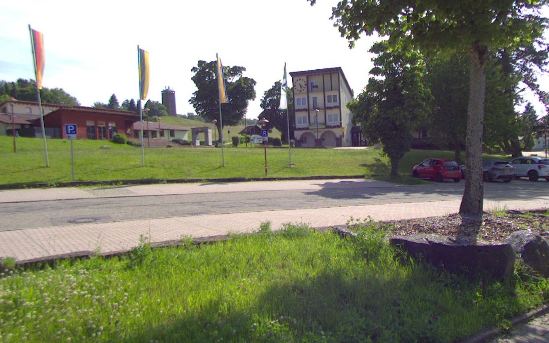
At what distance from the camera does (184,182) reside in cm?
2329

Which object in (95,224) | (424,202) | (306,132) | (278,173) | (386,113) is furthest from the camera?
(306,132)

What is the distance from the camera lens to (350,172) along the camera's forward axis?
29.1 metres

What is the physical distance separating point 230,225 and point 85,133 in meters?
62.3

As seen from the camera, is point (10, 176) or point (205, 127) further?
point (205, 127)

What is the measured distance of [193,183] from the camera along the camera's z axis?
75.7 ft

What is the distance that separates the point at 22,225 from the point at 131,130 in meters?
71.0

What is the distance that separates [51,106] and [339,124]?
48.6 m

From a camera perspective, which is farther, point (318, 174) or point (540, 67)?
point (540, 67)

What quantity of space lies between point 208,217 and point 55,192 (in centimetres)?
1054

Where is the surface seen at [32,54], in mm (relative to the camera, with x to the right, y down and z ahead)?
(-12398, -5804, 22265)

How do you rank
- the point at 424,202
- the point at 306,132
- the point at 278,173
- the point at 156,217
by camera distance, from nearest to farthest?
the point at 156,217
the point at 424,202
the point at 278,173
the point at 306,132

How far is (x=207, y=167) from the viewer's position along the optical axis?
26981 millimetres

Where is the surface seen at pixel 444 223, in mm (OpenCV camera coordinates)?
(2575, 753, 6170)

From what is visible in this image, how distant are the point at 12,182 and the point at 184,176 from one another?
7.93m

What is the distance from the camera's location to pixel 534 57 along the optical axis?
36372mm

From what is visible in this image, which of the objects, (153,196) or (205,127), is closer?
(153,196)

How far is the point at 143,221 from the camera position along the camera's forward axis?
10361mm

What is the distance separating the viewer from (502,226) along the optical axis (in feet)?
19.3

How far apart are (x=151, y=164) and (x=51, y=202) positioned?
11574 millimetres

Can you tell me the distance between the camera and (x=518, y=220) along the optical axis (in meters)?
6.28

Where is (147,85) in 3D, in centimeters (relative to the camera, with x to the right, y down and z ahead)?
(-779, -507, 2615)

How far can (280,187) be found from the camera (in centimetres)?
2065
